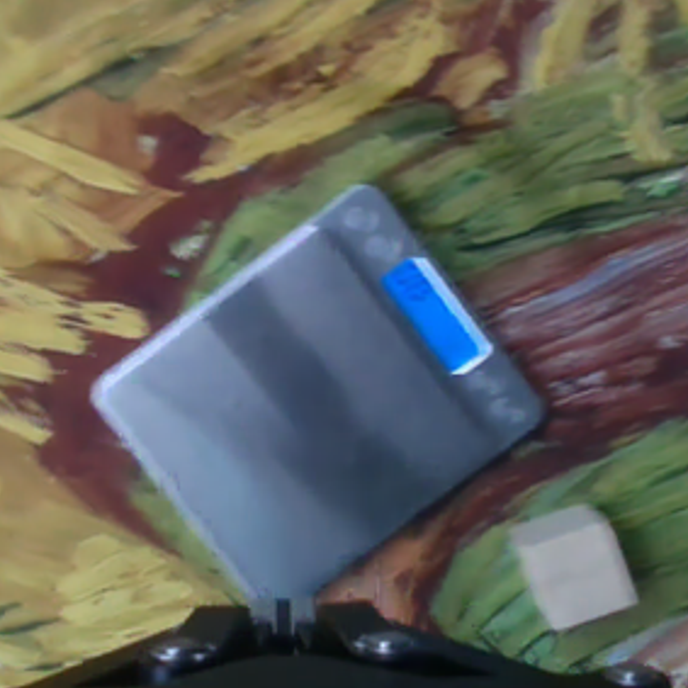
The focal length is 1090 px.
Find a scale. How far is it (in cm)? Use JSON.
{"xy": [314, 402], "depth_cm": 38.3}
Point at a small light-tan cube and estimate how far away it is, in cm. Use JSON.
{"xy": [565, 543], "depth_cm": 37.2}
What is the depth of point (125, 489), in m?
0.397
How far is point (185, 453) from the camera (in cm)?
38.4
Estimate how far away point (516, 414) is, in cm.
38.6
